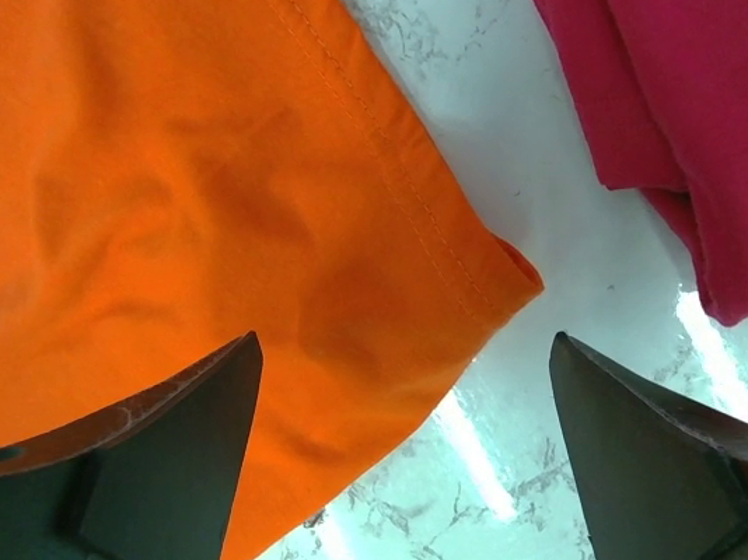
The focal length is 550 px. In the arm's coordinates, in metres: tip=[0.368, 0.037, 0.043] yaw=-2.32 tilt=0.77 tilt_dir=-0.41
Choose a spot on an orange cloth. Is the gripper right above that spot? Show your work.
Orange cloth: at (203, 167)
Going straight down, the gripper lands at: (422, 334)
Offset right in the image ≈ -0.074 m
Offset up in the image ≈ 0.051 m
Image right, in the arm's axes = (cos(yaw), sin(yaw)) = (cos(-2.32), sin(-2.32)) = (-0.681, -0.732)
Image up, in the arm's axes = (-sin(yaw), cos(yaw)) = (0.732, -0.681)
Move = offset right · image right + offset up · image up = -0.074 · (-0.681, -0.732) + 0.051 · (0.732, -0.681) = (0.088, 0.019) m
Goal = tip + move = (0.368, 0.037) + (0.088, 0.019) = (0.456, 0.056) m
Distance to move = √(0.088² + 0.019²) = 0.090 m
Lined up (within 0.02 m)? 0.090 ≥ 0.02, so no
